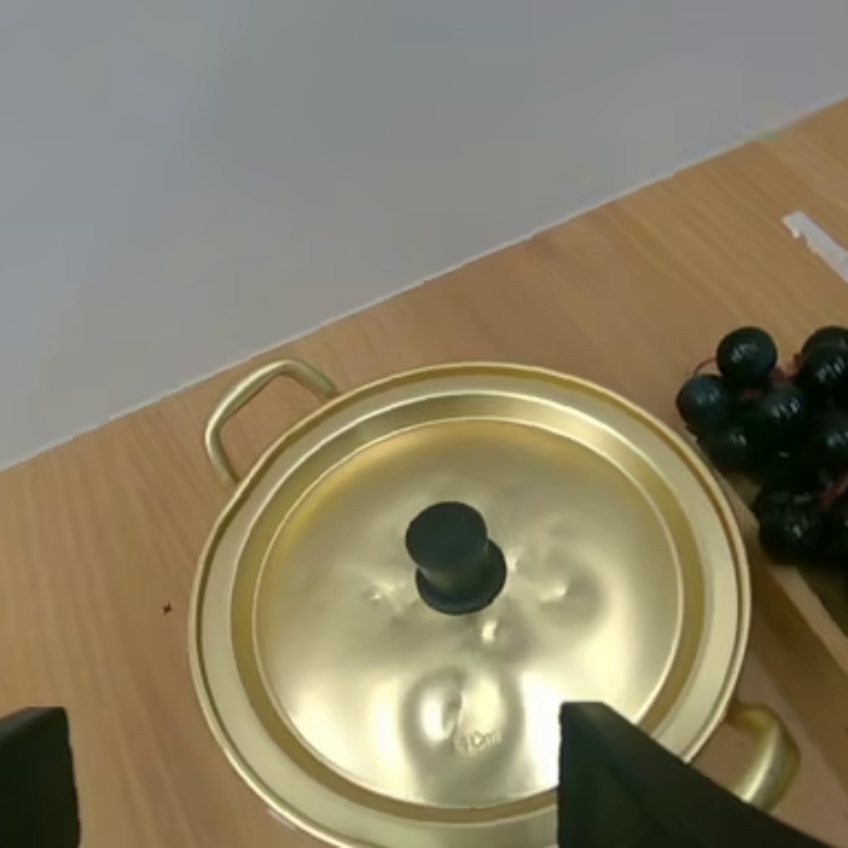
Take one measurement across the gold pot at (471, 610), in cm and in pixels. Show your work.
Actual span ≈ 16.9 cm
Edge pixels: (191, 610), (747, 621)
Span in the image = √((747 − 191)² + (621 − 610)²) = 556 px
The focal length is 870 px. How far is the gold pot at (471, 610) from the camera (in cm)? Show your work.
Distance from the camera = focal length × actual span / span in the image = 870 × 16.9 / 556 = 26.4 cm
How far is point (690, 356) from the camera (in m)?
0.387
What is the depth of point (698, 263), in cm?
41.3
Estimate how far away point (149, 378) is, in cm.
42.2
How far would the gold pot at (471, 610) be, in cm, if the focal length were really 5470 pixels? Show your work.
Distance from the camera = focal length × actual span / span in the image = 5470 × 16.9 / 556 = 166.3 cm
